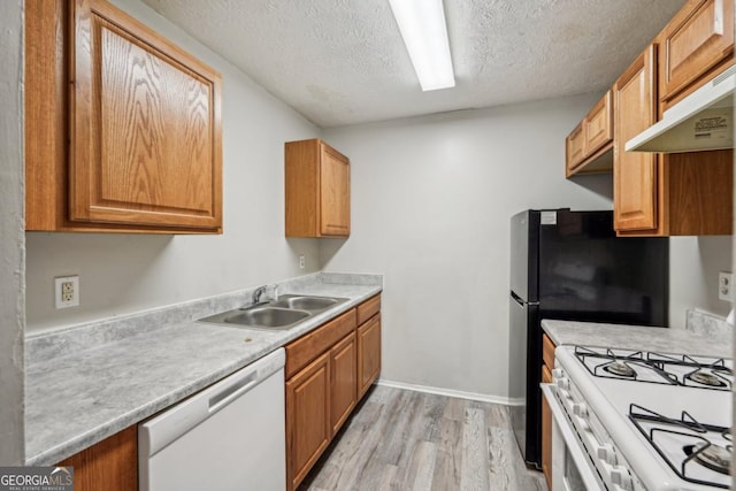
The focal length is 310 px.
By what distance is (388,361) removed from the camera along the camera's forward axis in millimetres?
2918

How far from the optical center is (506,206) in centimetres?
259

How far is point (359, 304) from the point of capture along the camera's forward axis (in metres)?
2.41

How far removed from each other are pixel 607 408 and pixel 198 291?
190cm

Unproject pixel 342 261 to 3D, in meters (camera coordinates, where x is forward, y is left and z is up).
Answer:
(3.08, 0.25, -0.16)

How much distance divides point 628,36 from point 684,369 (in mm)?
1725

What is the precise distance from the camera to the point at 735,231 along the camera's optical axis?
0.31m

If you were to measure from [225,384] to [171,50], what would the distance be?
1308mm

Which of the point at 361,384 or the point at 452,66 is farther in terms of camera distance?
the point at 361,384

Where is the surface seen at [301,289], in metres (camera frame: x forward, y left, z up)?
(2.76, 0.58, -0.39)

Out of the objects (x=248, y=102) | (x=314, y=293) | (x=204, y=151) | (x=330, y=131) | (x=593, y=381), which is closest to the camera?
(x=593, y=381)

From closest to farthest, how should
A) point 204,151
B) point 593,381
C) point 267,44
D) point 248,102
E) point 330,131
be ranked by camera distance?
point 593,381 → point 204,151 → point 267,44 → point 248,102 → point 330,131

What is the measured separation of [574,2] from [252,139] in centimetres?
197

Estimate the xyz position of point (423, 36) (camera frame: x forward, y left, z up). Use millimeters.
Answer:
(1697, -303, 1135)

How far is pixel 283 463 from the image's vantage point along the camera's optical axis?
144 cm

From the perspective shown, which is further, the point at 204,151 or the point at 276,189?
the point at 276,189

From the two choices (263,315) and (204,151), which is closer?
(204,151)

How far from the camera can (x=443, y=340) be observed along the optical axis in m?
2.76

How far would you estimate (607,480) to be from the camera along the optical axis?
773 mm

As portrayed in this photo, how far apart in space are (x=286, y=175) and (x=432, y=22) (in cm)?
152

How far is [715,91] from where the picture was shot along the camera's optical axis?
593mm

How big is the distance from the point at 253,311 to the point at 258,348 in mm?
802

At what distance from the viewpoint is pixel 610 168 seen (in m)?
2.23
